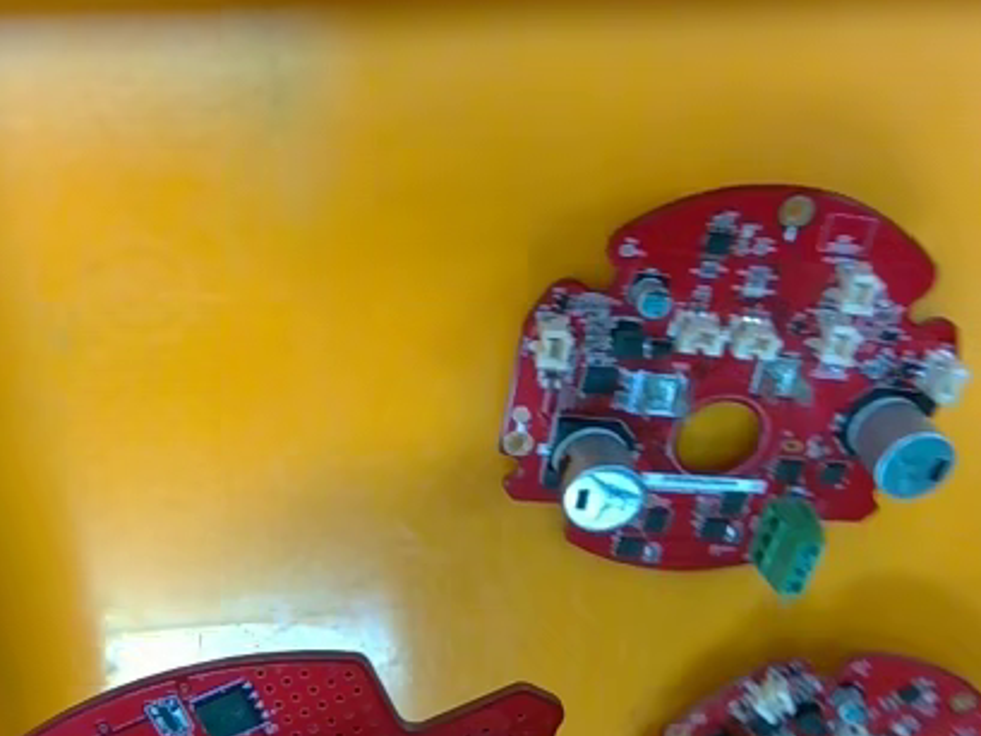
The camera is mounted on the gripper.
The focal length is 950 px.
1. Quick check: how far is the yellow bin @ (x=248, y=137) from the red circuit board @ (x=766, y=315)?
0.103 meters.
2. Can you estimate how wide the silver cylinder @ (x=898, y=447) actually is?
0.015 meters.
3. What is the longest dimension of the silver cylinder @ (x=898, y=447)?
0.021 meters.
